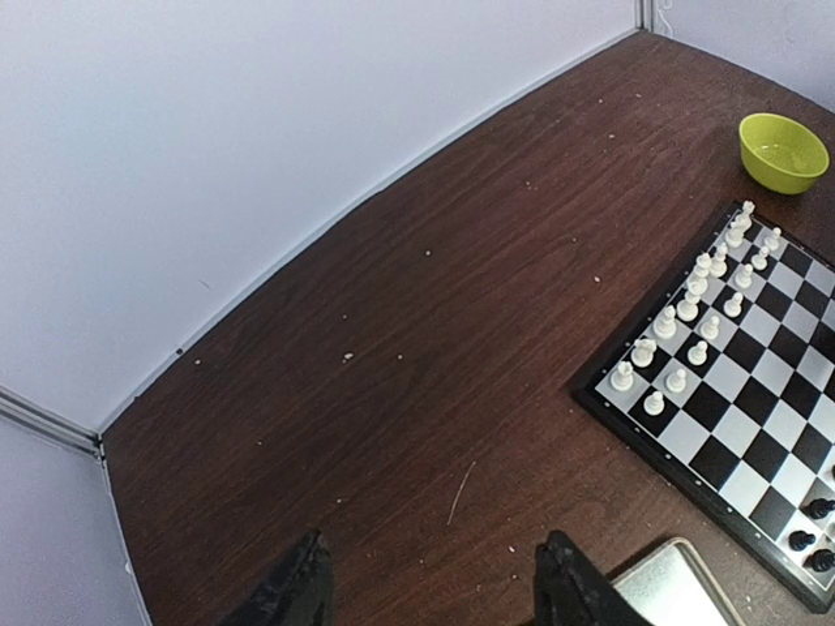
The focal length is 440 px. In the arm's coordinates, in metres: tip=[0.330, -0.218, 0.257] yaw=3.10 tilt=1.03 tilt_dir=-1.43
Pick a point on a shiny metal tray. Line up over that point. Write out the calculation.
Shiny metal tray: at (671, 587)
Spot straight below the gripper: (524, 567)
Error right in the image ≈ 0.108 m
Error up in the image ≈ -0.031 m
Image right, in the arm's axes = (cos(yaw), sin(yaw)) = (cos(3.10), sin(3.10)) = (-0.999, 0.042)
Image up, in the arm's axes = (-sin(yaw), cos(yaw)) = (-0.042, -0.999)
Move = error right × image right + error up × image up = 0.108 × (-0.999, 0.042) + (-0.031) × (-0.042, -0.999) = (-0.107, 0.036) m
Goal = tip + move = (0.330, -0.218) + (-0.107, 0.036) = (0.223, -0.182) m
Length of the move = √((-0.107)² + 0.036²) = 0.113 m
Lined up to begin with (within 0.02 m)? 0.113 ≥ 0.02, so no
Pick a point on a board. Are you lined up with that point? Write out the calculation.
Board: at (744, 440)
Spot straight below the gripper: (524, 567)
Error right in the image ≈ 0.181 m
Error up in the image ≈ 0.069 m
Image right, in the arm's axes = (cos(yaw), sin(yaw)) = (cos(3.10), sin(3.10)) = (-0.999, 0.042)
Image up, in the arm's axes = (-sin(yaw), cos(yaw)) = (-0.042, -0.999)
Move = error right × image right + error up × image up = 0.181 × (-0.999, 0.042) + 0.069 × (-0.042, -0.999) = (-0.184, -0.061) m
Goal = tip + move = (0.330, -0.218) + (-0.184, -0.061) = (0.146, -0.279) m
Length of the move = √((-0.184)² + (-0.061)²) = 0.194 m
Lined up (within 0.02 m)? 0.194 ≥ 0.02, so no
